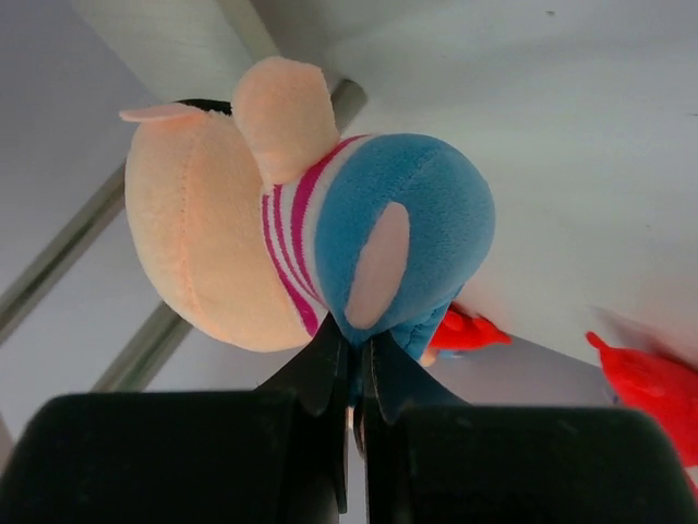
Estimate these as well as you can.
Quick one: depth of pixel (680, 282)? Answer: ~26.7 cm
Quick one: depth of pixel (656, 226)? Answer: ~23.9 cm
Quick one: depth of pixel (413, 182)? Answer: ~9.9 cm
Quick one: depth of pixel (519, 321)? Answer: ~49.2 cm
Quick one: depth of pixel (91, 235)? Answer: ~35.4 cm
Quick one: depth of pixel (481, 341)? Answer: ~57.4 cm
